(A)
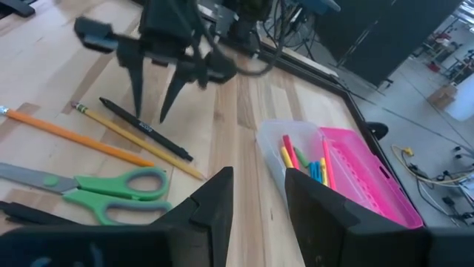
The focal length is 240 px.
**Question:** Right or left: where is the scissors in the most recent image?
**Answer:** Left.

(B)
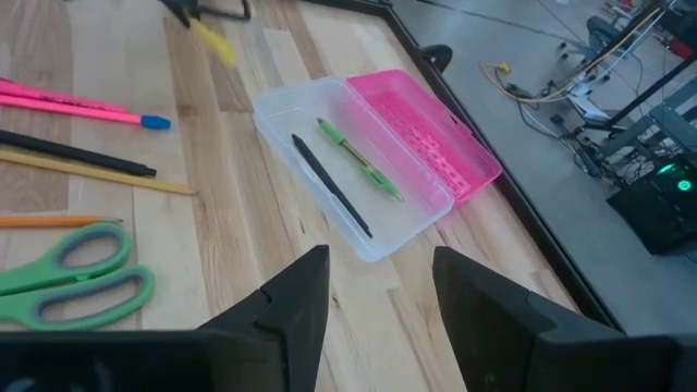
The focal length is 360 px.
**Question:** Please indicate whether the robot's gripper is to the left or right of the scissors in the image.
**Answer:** Right.

